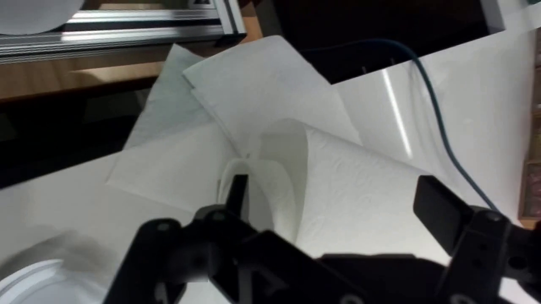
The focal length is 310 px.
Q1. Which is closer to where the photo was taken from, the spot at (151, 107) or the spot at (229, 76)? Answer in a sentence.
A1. Between the spot at (151, 107) and the spot at (229, 76), the lens is nearest to the spot at (151, 107).

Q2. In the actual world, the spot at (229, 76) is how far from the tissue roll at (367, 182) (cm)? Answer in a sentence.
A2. The straight-line distance between the spot at (229, 76) and the tissue roll at (367, 182) is 18.5 centimeters.

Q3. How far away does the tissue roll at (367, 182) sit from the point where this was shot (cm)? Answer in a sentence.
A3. From the lens, the tissue roll at (367, 182) is about 27.9 centimeters away.

